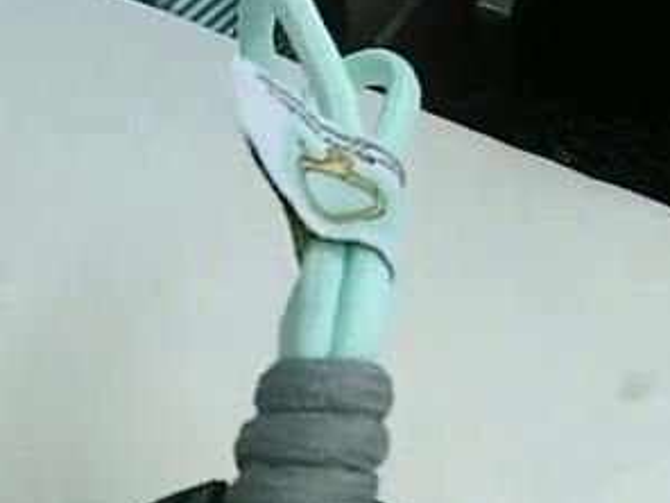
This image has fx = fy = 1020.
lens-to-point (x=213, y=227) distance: 43.9 centimeters
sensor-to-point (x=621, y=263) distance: 42.8 centimeters
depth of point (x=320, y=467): 13.0 centimeters
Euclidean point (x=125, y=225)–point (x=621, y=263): 21.0 centimeters
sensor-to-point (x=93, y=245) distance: 43.2 centimeters
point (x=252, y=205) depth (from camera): 44.8 centimeters
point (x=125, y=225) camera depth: 43.9 centimeters
